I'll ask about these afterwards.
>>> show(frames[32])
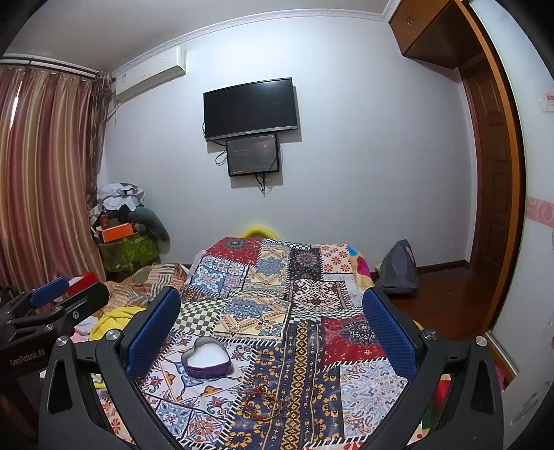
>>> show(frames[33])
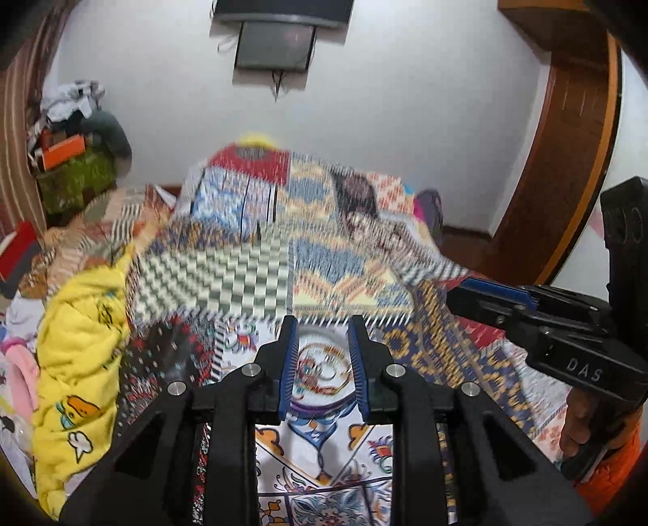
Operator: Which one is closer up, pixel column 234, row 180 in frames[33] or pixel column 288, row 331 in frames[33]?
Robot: pixel column 288, row 331 in frames[33]
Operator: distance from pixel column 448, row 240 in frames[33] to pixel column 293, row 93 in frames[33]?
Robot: 1.57 m
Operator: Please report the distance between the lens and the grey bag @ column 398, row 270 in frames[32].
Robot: 1.35 m
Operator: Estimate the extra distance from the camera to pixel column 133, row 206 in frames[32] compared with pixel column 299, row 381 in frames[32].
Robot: 1.21 m
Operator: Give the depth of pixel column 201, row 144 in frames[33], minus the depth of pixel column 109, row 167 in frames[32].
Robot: -0.54 m
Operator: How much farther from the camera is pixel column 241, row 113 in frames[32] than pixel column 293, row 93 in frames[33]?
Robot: 0.29 m
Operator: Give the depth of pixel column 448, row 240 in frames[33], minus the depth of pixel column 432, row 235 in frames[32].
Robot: 0.34 m
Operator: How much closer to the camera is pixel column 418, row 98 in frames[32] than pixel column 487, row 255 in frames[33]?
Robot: 0.60 m
